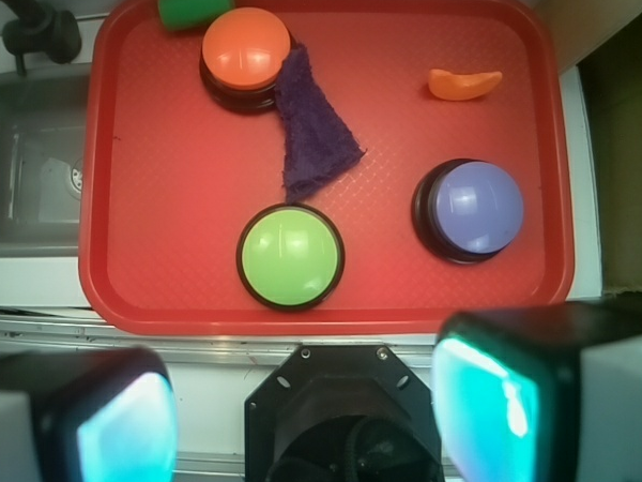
Query: I need to know: is the worktop at 27,285 over 0.1 m from the camera?
Result: Yes
Query: Report the depth value at the surface at 182,388. I need it in metres. Round it. Tell me briefly.
Result: 0.28 m from the camera.
Query: What distance is the surface at 519,234 from the camera at (metres)? Round it. Answer in a sentence.
Result: I'd say 0.31 m.
Query: Say how far the worktop at 27,285 is from the surface at 519,234. I need it in metres. Round it. Tell me briefly.
Result: About 0.43 m, straight-line.
